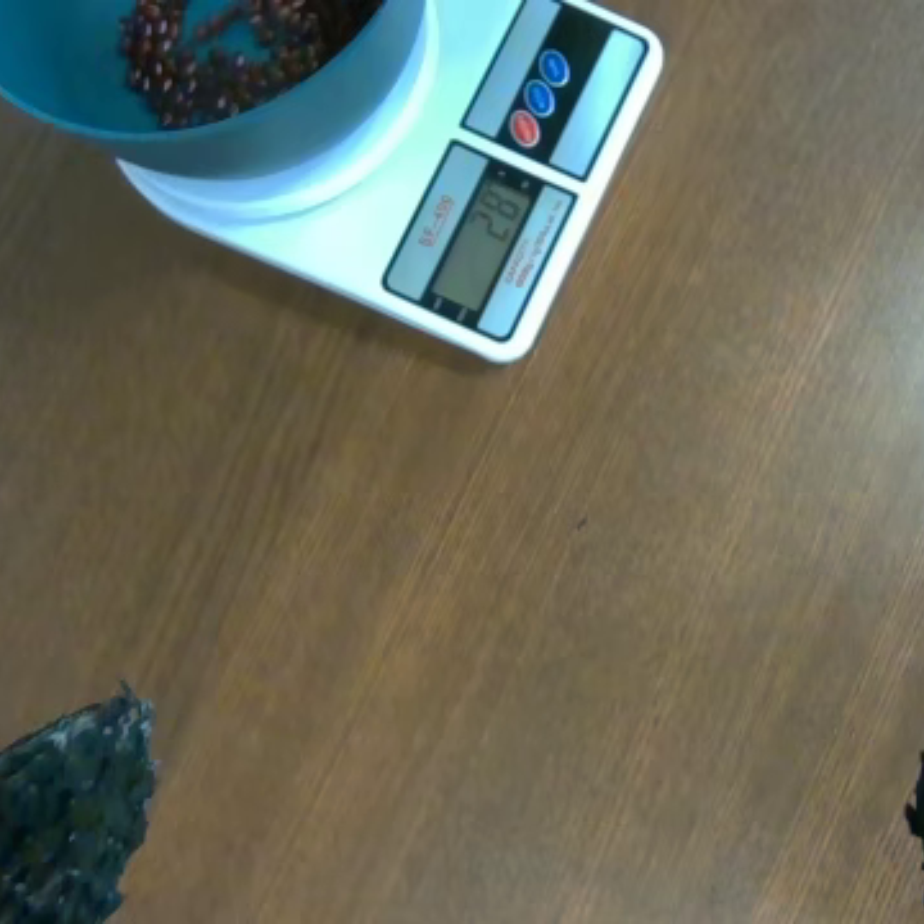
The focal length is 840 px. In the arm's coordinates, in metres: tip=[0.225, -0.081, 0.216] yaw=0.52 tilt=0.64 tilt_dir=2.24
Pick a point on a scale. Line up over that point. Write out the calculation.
Scale: pixel (429, 219)
Spot straight below the gripper: (609, 654)
Gap right in the image ≈ -0.069 m
Gap up in the image ≈ 0.169 m
Image right, in the arm's axes = (cos(yaw), sin(yaw)) = (cos(0.52), sin(0.52)) = (0.868, 0.497)
Image up, in the arm's axes = (-sin(yaw), cos(yaw)) = (-0.497, 0.868)
Move = gap right × image right + gap up × image up = -0.069 × (0.868, 0.497) + 0.169 × (-0.497, 0.868) = (-0.144, 0.112) m
Goal = tip + move = (0.225, -0.081) + (-0.144, 0.112) = (0.081, 0.031) m
Distance to move = √((-0.144)² + 0.112²) = 0.182 m
Already lined up (within 0.02 m)? 0.182 ≥ 0.02, so no
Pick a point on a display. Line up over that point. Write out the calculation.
Display: pixel (481, 247)
Spot straight below the gripper: (609, 654)
Gap right in the image ≈ -0.048 m
Gap up in the image ≈ 0.157 m
Image right, in the arm's axes = (cos(yaw), sin(yaw)) = (cos(0.52), sin(0.52)) = (0.868, 0.497)
Image up, in the arm's axes = (-sin(yaw), cos(yaw)) = (-0.497, 0.868)
Move = gap right × image right + gap up × image up = -0.048 × (0.868, 0.497) + 0.157 × (-0.497, 0.868) = (-0.120, 0.112) m
Goal = tip + move = (0.225, -0.081) + (-0.120, 0.112) = (0.105, 0.031) m
Distance to move = √((-0.120)² + 0.112²) = 0.164 m
Already lined up (within 0.02 m)? 0.164 ≥ 0.02, so no
